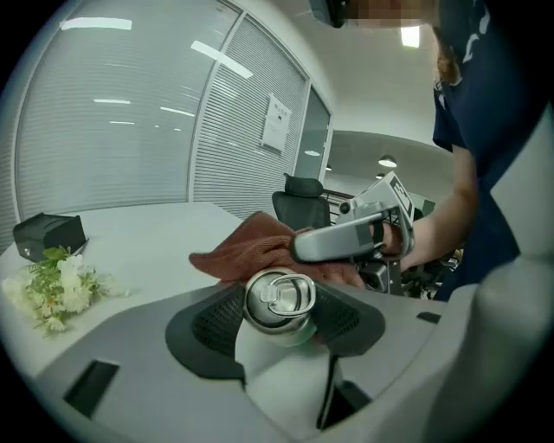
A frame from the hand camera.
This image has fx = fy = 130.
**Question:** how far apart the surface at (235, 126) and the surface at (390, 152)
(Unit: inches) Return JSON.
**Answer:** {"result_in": 128.3}

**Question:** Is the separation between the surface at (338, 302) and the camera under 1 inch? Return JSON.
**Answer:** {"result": false}

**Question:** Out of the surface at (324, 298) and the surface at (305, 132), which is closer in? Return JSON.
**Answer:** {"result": "surface at (324, 298)"}

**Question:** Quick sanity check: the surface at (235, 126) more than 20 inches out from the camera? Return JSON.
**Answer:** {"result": true}

